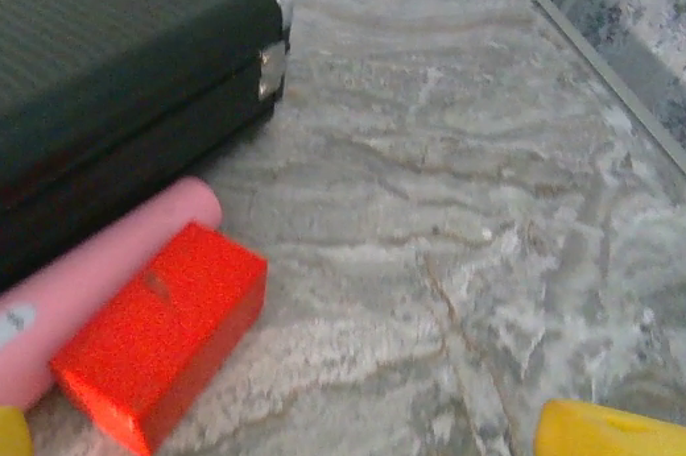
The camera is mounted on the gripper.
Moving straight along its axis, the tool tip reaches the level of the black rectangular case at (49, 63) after 8.4 cm.
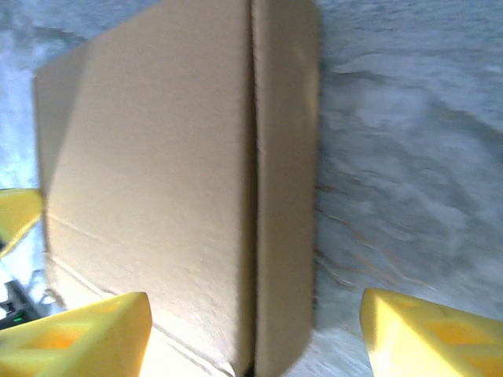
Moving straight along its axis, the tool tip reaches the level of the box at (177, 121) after 4.7 cm.
